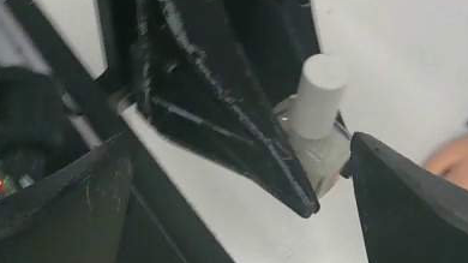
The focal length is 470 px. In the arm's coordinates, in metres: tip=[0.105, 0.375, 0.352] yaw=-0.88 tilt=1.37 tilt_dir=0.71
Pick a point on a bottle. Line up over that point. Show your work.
Bottle: pixel (313, 115)
Where the gripper would land: (252, 183)
Offset right in the image ≈ 0.024 m
Offset up in the image ≈ 0.014 m
Image right, in the arm's axes = (cos(yaw), sin(yaw)) = (cos(-0.88), sin(-0.88)) = (0.637, -0.771)
Image up, in the arm's axes = (-sin(yaw), cos(yaw)) = (0.771, 0.637)
Move = offset right × image right + offset up × image up = 0.024 × (0.637, -0.771) + 0.014 × (0.771, 0.637) = (0.026, -0.010) m
Goal = tip + move = (0.105, 0.375) + (0.026, -0.010) = (0.131, 0.365) m
Length of the move = √(0.026² + (-0.010)²) = 0.028 m
Lined up to begin with (within 0.02 m)? 0.028 ≥ 0.02, so no
